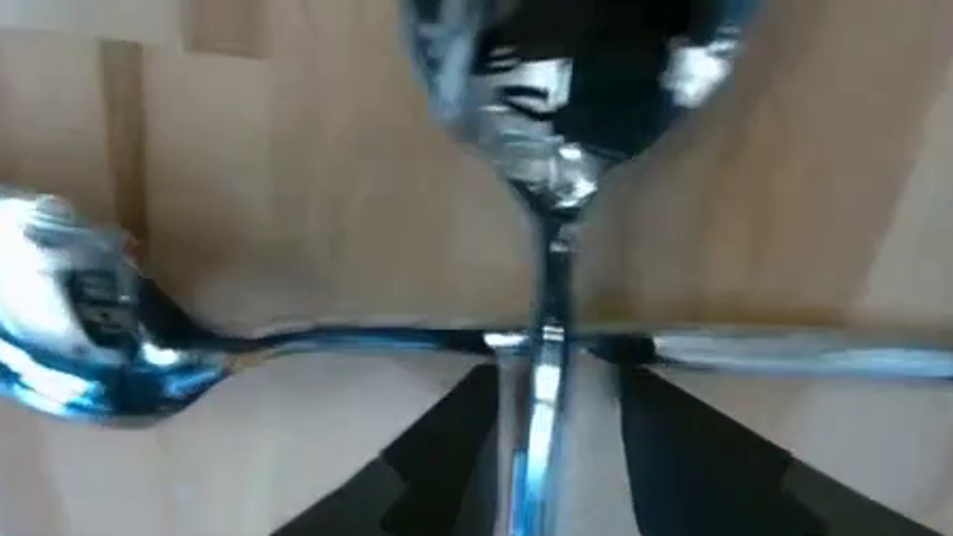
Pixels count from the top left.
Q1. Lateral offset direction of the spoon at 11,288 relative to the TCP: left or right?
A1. left

